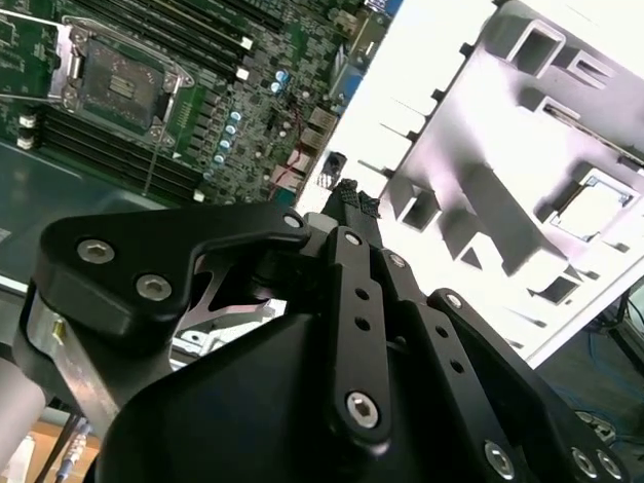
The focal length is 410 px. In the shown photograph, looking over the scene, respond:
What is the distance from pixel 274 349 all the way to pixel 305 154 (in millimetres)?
262

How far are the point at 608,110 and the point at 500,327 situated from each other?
25.5 cm

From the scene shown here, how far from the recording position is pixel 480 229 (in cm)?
36.2

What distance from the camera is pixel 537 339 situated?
489 millimetres

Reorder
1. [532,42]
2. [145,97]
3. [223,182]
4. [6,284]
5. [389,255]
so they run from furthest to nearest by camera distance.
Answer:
[223,182]
[145,97]
[532,42]
[6,284]
[389,255]

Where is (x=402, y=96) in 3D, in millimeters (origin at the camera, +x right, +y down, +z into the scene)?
(67, -122, 342)

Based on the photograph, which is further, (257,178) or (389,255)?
(257,178)

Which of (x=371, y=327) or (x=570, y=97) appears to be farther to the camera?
(x=570, y=97)

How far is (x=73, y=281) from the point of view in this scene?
0.068 metres

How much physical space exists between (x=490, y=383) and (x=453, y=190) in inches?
11.99

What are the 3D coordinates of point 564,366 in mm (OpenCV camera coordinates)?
(997, 513, 1672)

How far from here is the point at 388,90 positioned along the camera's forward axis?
17.7 centimetres

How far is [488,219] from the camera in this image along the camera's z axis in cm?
32.3

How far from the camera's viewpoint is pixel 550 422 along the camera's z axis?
0.083 meters

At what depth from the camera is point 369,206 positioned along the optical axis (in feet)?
0.516

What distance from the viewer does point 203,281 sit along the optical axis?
0.316ft

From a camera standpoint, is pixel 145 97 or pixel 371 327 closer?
pixel 371 327

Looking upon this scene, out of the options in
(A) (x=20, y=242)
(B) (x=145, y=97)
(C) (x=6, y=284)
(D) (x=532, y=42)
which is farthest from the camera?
(B) (x=145, y=97)

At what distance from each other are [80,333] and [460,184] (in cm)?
35.8

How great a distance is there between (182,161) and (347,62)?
0.202 m

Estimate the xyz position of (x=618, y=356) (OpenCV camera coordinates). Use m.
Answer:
(1.191, 0.460, 1.631)

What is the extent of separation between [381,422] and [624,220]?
1.466ft

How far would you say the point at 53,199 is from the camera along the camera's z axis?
12.52 inches
